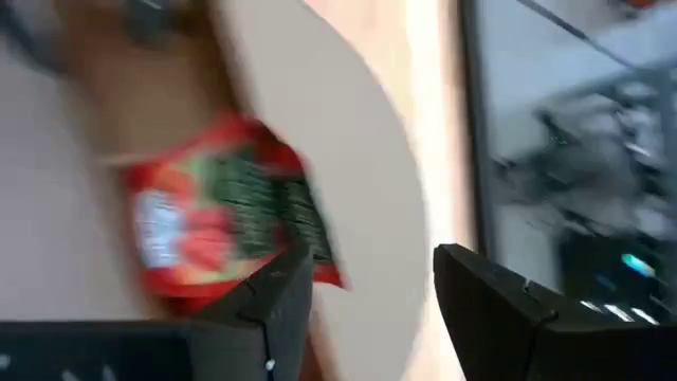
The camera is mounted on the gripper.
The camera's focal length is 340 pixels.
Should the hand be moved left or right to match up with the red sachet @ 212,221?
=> Left
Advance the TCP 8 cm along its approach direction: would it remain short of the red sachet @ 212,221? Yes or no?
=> No
